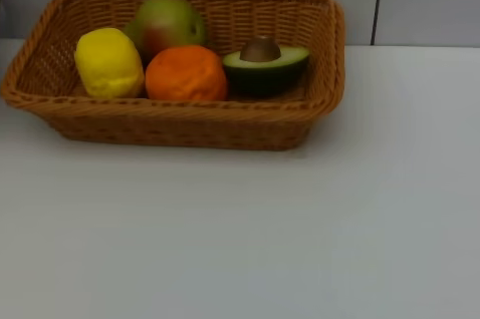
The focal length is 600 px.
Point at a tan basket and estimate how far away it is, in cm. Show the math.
Location: (41, 83)
Opposite edges: (12, 65), (344, 72)
Apparent span = sqrt((344 - 12)^2 + (72 - 65)^2) = 332 px
Physical span: about 29.4 cm
Distance from the camera = focal length * physical span / apparent span = 600 * 29.4 / 332 = 53.1 cm
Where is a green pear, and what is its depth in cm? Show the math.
Location: (164, 23)
Opposite edges: (130, 37), (198, 13)
Apparent span = sqrt((198 - 130)^2 + (37 - 13)^2) = 72 px
Physical span: about 7.0 cm
Distance from the camera = focal length * physical span / apparent span = 600 * 7.0 / 72 = 58.3 cm
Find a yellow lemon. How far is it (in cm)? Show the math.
Location: (108, 60)
Opposite edges: (78, 70), (140, 58)
Apparent span = sqrt((140 - 78)^2 + (70 - 58)^2) = 63 px
Physical span: about 5.7 cm
Distance from the camera = focal length * physical span / apparent span = 600 * 5.7 / 63 = 54.3 cm
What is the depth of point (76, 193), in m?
0.536
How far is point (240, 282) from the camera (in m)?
0.463
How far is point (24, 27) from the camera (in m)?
0.687
